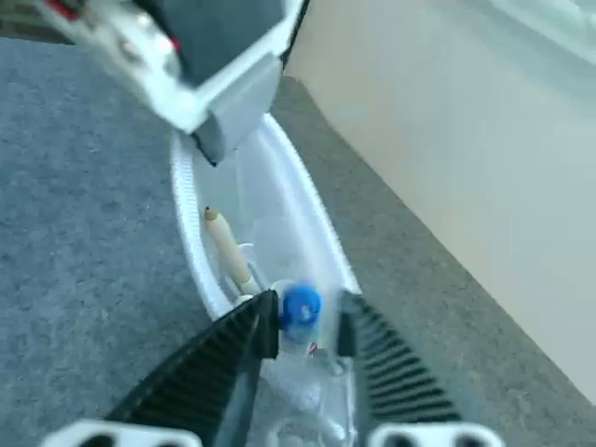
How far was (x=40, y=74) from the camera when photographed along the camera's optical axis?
412 mm

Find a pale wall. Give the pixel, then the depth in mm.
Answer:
[467, 140], 467 mm

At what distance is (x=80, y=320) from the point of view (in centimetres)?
25.8

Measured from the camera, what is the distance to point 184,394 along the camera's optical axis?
8.3 cm

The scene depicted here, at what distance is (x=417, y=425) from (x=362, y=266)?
324mm

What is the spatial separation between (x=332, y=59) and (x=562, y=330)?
0.452 metres

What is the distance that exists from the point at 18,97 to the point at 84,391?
287 mm

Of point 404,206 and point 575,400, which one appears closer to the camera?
point 575,400

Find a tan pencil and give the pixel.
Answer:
(227, 246)

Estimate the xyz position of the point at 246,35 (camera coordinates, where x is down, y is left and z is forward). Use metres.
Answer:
(-0.045, 0.015, 0.101)

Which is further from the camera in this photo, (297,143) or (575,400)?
(297,143)

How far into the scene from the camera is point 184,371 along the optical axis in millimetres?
89

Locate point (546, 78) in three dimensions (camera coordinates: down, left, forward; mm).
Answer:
(-134, -218, 388)

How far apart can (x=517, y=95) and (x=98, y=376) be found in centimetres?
42.5

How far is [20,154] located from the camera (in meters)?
0.332

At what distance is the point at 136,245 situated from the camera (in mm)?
313

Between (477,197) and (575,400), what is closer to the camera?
(575,400)

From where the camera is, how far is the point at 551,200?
0.410 meters

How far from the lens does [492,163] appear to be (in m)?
0.450

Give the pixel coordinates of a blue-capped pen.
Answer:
(301, 308)
